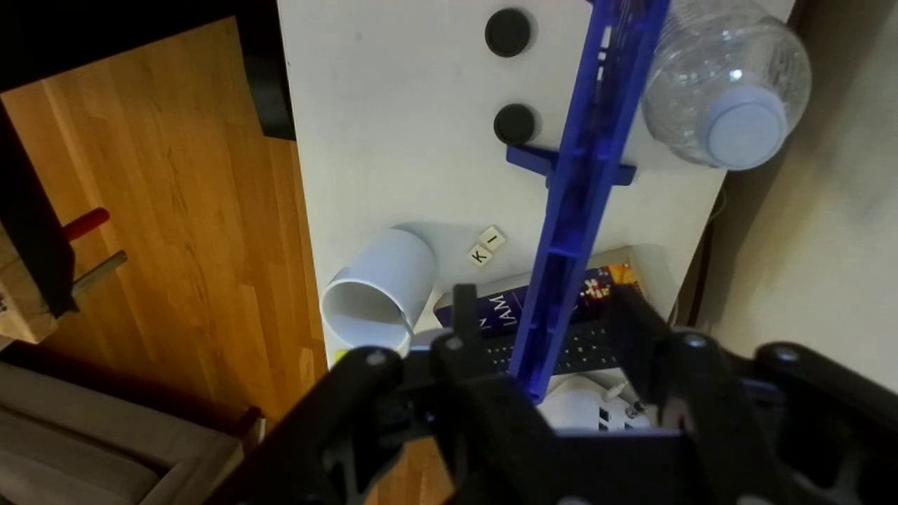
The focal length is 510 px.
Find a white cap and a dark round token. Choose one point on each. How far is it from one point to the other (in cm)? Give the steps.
White cap: at (744, 127), depth ≈ 17.9 cm
Dark round token: at (509, 23), depth ≈ 35.9 cm
Difference in the image plane ≈ 13.3 cm
Depth difference = 35.9 − 17.9 = 18.0 cm
Total distance = √(difference in the image plane² + depth difference²) = √(13.3² + 18.0²) = 22.4 cm
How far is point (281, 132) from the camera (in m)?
1.03
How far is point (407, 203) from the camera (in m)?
0.47
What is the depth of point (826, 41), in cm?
34.9
